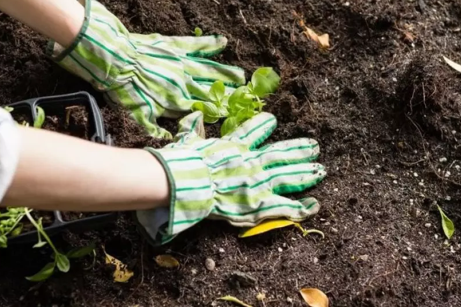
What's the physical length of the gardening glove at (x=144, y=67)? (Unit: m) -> Approximately 0.252m.
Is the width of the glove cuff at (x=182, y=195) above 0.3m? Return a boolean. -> False
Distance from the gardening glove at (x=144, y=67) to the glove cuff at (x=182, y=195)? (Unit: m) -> They're about 0.233m apart.
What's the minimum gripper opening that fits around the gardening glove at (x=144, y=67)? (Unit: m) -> My estimate is 0.113m.
